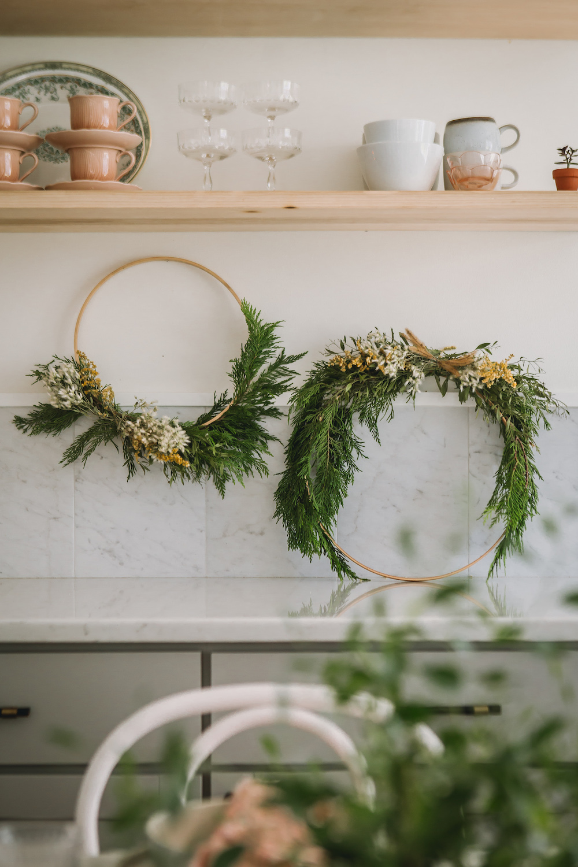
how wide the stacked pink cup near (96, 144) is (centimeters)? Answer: 14.9 centimeters
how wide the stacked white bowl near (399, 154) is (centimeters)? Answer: 13.2 centimeters
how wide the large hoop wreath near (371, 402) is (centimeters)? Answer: 45.6 centimeters
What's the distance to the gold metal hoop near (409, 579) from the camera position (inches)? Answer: 70.4 inches
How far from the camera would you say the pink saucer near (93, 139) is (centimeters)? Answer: 166.3 centimeters
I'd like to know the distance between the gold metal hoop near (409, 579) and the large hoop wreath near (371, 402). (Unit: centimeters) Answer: 30.2 centimeters
